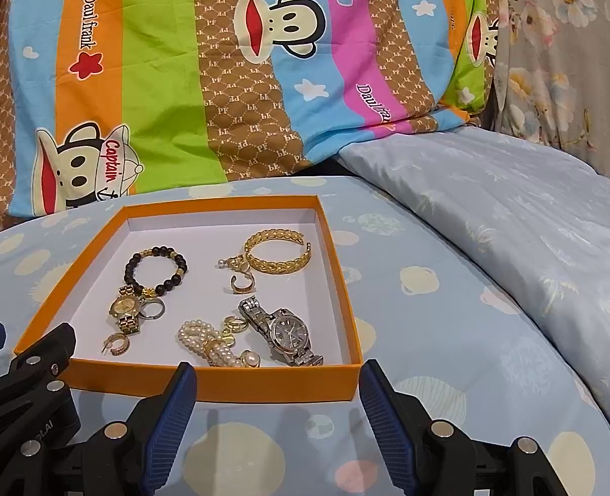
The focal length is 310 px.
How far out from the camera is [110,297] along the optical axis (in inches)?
8.44

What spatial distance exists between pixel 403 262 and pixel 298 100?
411 millimetres

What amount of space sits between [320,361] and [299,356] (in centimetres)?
1.2

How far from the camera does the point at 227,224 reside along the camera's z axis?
319 mm

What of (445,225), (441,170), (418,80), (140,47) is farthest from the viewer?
(418,80)

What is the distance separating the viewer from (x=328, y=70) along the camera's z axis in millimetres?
576

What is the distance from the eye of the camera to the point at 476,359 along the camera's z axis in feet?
0.571

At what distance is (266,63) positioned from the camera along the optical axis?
1.763 ft

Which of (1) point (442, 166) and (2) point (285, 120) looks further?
(2) point (285, 120)

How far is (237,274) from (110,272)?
0.120 m

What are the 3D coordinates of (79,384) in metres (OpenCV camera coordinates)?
(-0.132, 0.076, 0.136)

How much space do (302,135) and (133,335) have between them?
0.401 meters

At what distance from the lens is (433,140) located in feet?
1.848

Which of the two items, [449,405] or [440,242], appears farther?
[440,242]

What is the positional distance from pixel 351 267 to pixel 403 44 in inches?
26.94

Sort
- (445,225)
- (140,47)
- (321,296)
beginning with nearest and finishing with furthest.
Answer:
(321,296), (445,225), (140,47)

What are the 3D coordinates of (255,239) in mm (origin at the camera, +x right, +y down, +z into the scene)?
(-45, -8, 282)

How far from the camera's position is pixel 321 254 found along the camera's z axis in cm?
27.2

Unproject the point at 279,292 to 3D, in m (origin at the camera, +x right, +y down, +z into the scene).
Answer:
(-0.018, 0.032, 0.227)

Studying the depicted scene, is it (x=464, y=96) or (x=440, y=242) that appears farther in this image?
(x=464, y=96)

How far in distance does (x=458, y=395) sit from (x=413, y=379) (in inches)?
1.17

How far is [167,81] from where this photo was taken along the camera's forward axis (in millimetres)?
466

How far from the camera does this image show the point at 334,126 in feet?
1.661
